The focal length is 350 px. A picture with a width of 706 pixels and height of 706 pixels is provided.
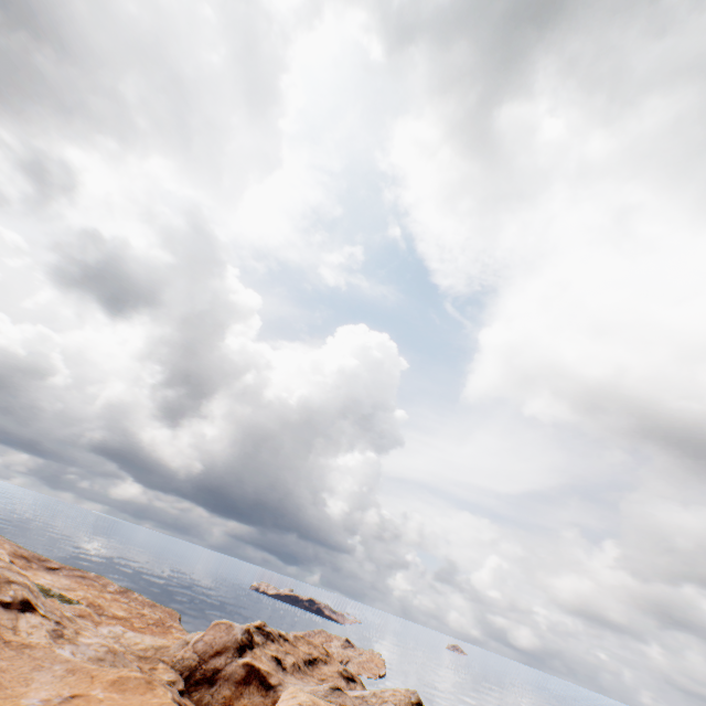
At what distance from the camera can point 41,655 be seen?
899 inches

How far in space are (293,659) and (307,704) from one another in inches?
670

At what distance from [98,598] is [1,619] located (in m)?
23.5

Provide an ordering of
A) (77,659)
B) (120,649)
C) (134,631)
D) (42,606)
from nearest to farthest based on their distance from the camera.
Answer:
1. (77,659)
2. (42,606)
3. (120,649)
4. (134,631)

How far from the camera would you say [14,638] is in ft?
77.5

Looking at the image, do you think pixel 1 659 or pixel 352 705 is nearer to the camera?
pixel 1 659

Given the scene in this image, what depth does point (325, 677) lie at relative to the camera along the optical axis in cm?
4394

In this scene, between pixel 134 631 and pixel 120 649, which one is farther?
pixel 134 631

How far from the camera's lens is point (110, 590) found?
46312 mm

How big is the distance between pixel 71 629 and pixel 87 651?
8.61ft

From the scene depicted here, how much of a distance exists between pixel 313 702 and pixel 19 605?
75.6 feet

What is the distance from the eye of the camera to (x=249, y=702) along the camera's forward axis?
3039cm

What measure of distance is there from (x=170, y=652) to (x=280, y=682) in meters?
12.9

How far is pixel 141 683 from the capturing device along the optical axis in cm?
2308

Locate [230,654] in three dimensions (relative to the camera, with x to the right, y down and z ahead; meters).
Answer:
(-11.93, 29.27, 34.25)

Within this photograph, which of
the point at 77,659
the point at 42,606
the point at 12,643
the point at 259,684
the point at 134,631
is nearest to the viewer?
the point at 12,643

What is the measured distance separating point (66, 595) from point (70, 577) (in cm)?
547

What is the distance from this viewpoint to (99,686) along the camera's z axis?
68.9 feet

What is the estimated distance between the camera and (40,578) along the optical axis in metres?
41.3

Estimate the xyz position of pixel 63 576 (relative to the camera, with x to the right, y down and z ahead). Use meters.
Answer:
(-36.58, 28.22, 44.59)

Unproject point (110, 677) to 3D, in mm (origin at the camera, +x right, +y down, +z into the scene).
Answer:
(-15219, 20419, 22188)

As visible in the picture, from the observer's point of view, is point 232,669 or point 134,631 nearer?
point 232,669

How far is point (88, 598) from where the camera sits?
137ft
